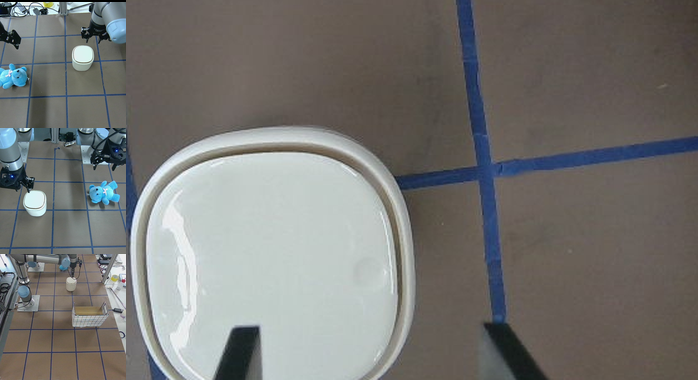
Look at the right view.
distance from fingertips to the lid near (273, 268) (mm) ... 113
